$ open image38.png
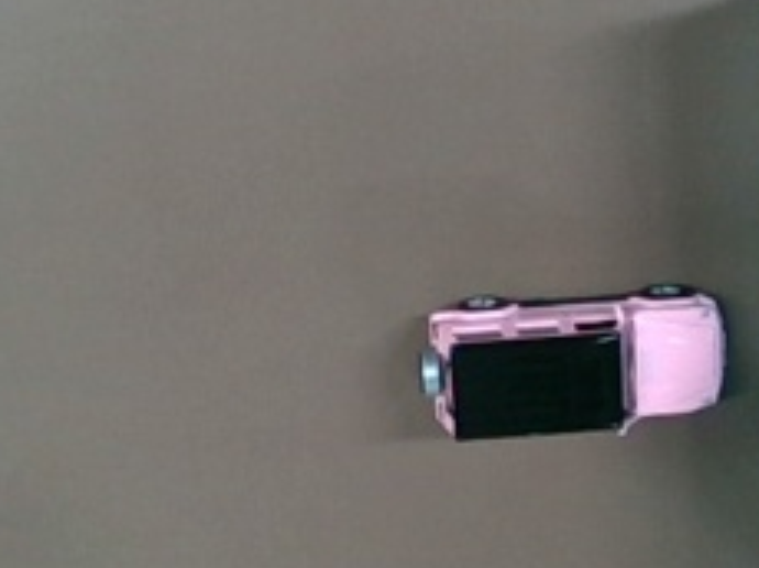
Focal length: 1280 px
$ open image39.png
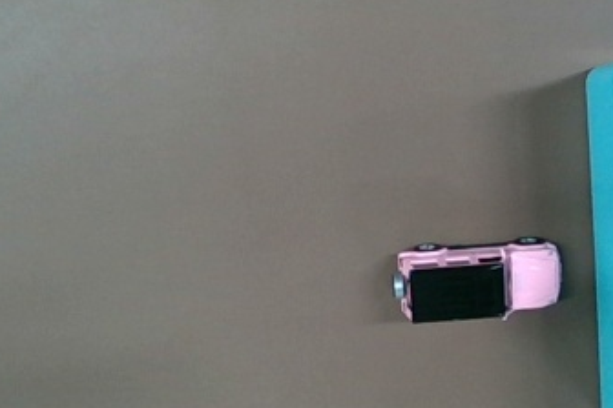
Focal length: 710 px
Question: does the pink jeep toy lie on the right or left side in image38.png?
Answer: right

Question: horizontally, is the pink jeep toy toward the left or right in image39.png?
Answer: right

